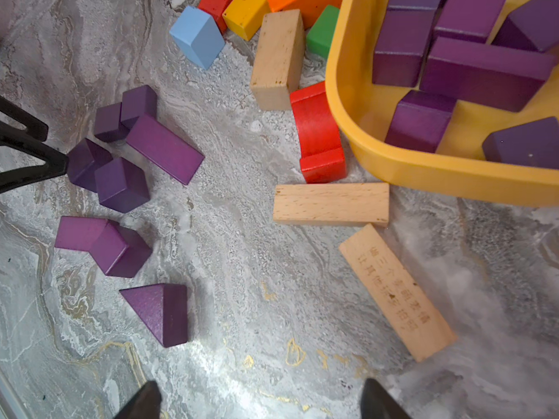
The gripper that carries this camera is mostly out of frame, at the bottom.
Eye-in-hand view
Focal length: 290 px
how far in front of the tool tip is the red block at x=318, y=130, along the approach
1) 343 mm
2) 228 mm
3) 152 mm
3) 152 mm
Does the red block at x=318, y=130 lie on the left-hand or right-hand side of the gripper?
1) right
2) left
1) right
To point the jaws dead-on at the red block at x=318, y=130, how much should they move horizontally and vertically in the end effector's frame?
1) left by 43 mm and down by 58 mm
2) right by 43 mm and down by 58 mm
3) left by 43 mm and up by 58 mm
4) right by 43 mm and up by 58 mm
4) right by 43 mm and up by 58 mm
